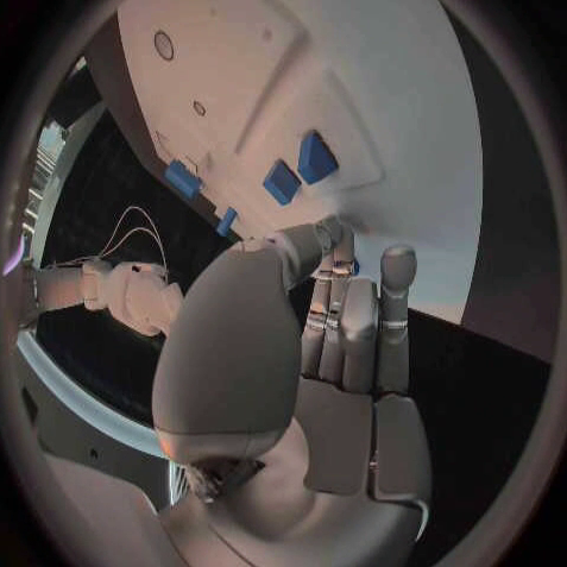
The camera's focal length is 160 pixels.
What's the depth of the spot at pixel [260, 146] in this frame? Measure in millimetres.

I'd say 97 millimetres.

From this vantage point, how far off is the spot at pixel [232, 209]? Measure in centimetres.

Its depth is about 21.2 centimetres.

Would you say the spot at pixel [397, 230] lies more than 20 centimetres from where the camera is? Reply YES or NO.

NO.

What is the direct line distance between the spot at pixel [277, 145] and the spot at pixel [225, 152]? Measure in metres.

Around 0.069 metres.

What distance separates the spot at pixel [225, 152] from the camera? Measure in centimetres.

The spot at pixel [225, 152] sits about 12.6 centimetres away.

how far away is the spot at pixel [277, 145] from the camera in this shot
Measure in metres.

I'd estimate 0.088 metres.

